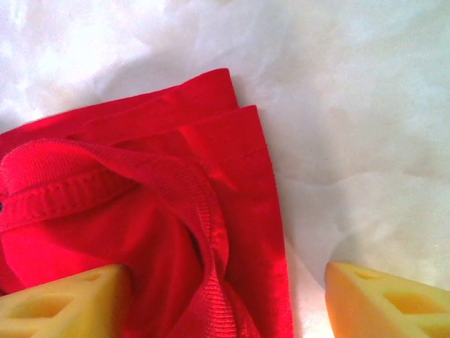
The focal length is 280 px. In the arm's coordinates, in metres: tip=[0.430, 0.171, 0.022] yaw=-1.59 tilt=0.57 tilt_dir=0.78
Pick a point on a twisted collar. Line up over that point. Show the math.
Twisted collar: pixel (204, 211)
Where the gripper would land: (227, 276)
Error right in the picture ≈ -0.002 m
Error up in the picture ≈ 0.024 m
Picture right, in the arm's axes = (cos(yaw), sin(yaw)) = (cos(-1.59), sin(-1.59)) = (-0.019, -1.000)
Picture up, in the arm's axes = (-sin(yaw), cos(yaw)) = (1.000, -0.019)
Move = error right × picture right + error up × picture up = -0.002 × (-0.019, -1.000) + 0.024 × (1.000, -0.019) = (0.024, 0.002) m
Goal = tip + move = (0.430, 0.171) + (0.024, 0.002) = (0.454, 0.173) m
Length of the move = √(0.024² + 0.002²) = 0.024 m
Lined up to begin with (within 0.02 m)? 0.024 ≥ 0.02, so no
